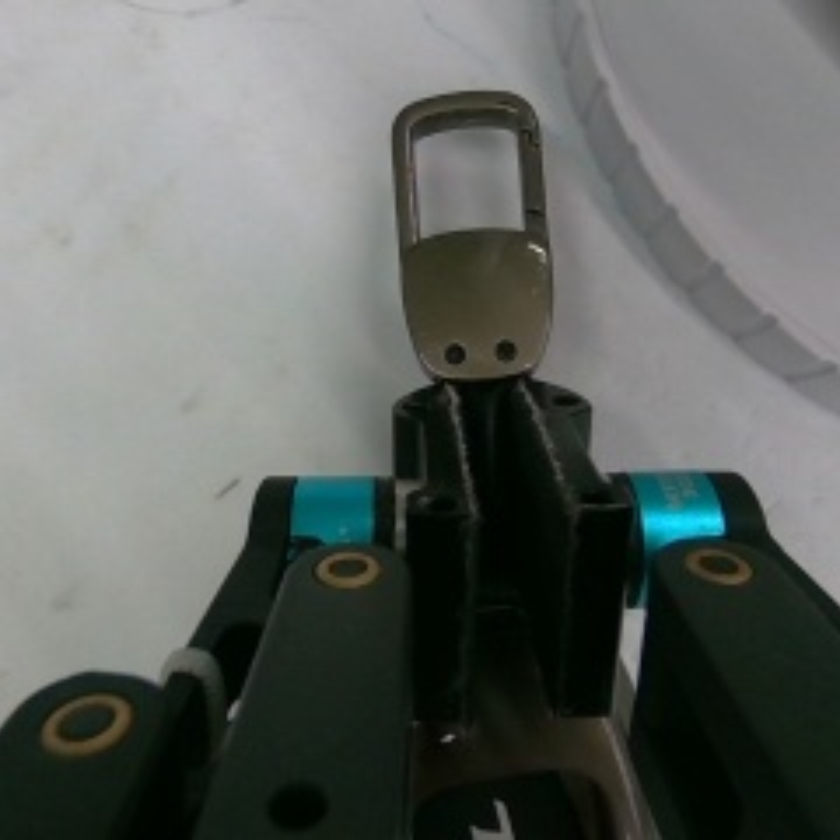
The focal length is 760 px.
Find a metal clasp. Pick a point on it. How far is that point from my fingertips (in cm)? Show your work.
Where the fingertips would meet: pixel (465, 463), depth ≈ 11.2 cm
Metal clasp: pixel (474, 271), depth ≈ 9.1 cm
Ahead = object depth - fingertip depth = 9.1 - 11.2 = -2.1 cm
Right of the fingertips ≈ -0.1 cm
Down from the fingertips ≈ -2.4 cm
Distance = sqrt(ahead^2 + right^2 + down^2) = sqrt((-2.1)^2 + (-0.1)^2 + (-2.4)^2) = 3.2 cm
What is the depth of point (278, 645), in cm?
6.3
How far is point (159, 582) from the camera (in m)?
0.12
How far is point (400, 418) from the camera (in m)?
0.09
